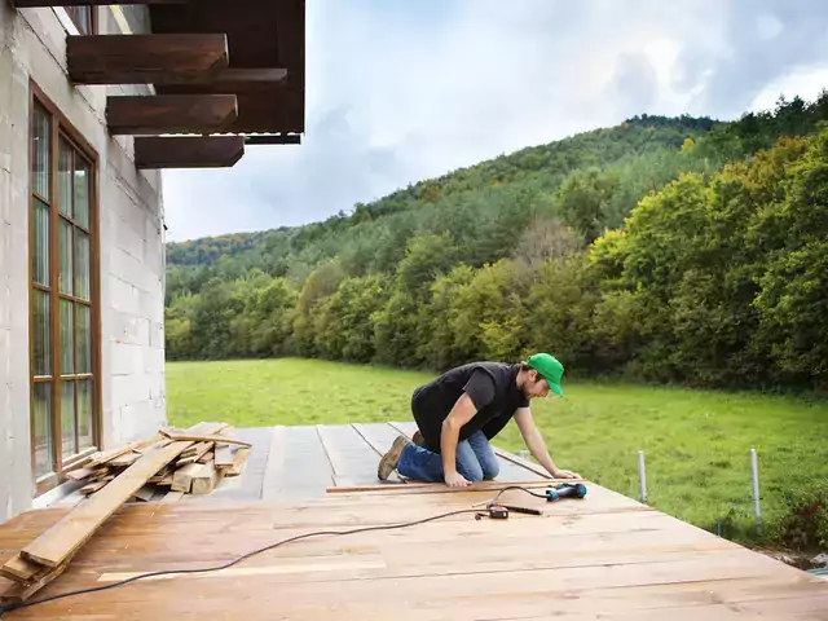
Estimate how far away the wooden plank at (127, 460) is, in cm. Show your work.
Opposite edges: (109, 466), (140, 452)
Actual size: about 21.5 cm
Size in the image = sqrt((140 - 109)^2 + (466 - 452)^2) = 34 px
Focal length: about 710 px
Depth = focal length * actual size / size in the image = 710 * 21.5 / 34 = 449.0 cm
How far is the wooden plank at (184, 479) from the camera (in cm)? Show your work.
Opposite edges: (191, 463), (177, 491)
Actual size: about 18.5 cm
Size in the image = sqrt((191 - 177)^2 + (491 - 463)^2) = 31 px
Depth = focal length * actual size / size in the image = 710 * 18.5 / 31 = 423.7 cm
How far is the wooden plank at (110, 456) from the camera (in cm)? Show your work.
Opposite edges: (84, 464), (135, 446)
Actual size: about 33.9 cm
Size in the image = sqrt((135 - 84)^2 + (464 - 446)^2) = 54 px
Depth = focal length * actual size / size in the image = 710 * 33.9 / 54 = 445.7 cm
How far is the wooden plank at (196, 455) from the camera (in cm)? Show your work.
Opposite edges: (179, 466), (208, 441)
Actual size: about 26.2 cm
Size in the image = sqrt((208 - 179)^2 + (466 - 441)^2) = 38 px
Depth = focal length * actual size / size in the image = 710 * 26.2 / 38 = 489.5 cm
